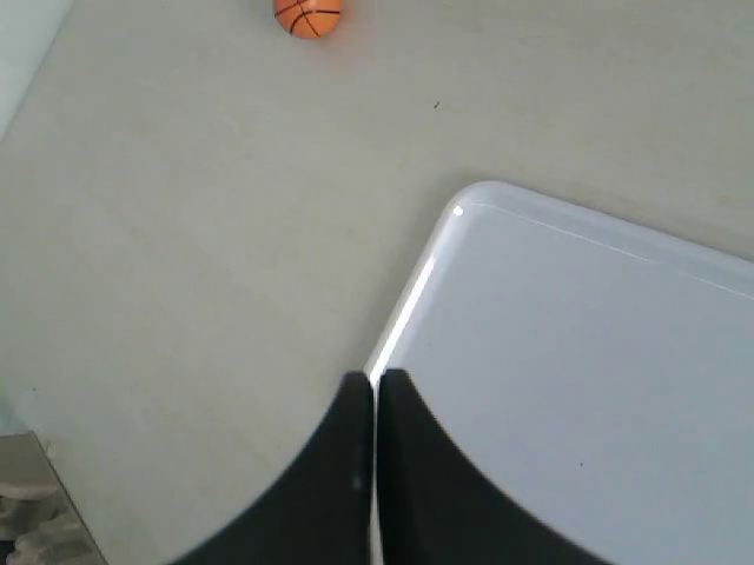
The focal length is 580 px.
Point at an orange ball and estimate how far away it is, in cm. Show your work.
Pixel: (304, 18)
Opposite edges: (277, 19), (337, 19)
Apparent size = 337 - 277 = 60 px
Actual size ≈ 5.1 cm
Distance from the camera = focal length × actual size / apparent size = 580 × 5.1 / 60 = 49.3 cm
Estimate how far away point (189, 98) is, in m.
0.620
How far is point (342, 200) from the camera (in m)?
0.458
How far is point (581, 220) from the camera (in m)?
0.343
